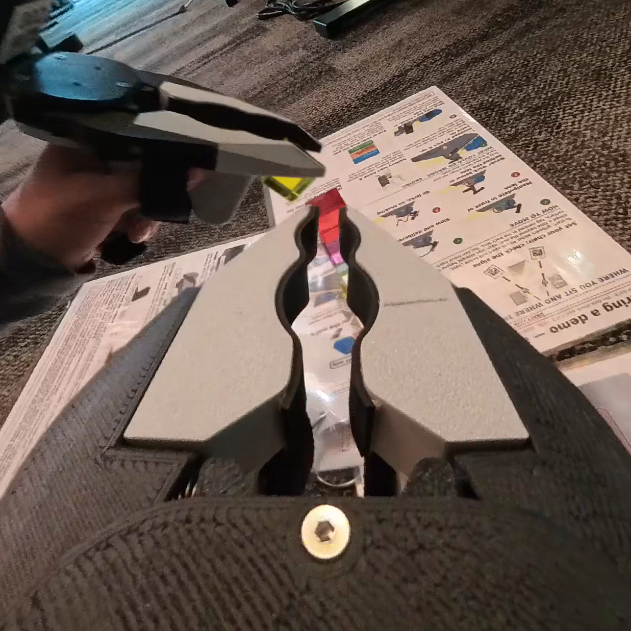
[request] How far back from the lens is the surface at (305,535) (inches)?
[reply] 2.2 in from the camera.
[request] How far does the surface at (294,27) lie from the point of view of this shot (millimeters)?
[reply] Maybe 959 mm.
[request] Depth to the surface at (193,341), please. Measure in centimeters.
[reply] That's 8.5 cm.
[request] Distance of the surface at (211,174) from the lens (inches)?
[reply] Somewhere near 8.5 in.
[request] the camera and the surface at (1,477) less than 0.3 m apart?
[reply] No.
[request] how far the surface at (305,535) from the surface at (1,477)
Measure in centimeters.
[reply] Approximately 51.5 cm.
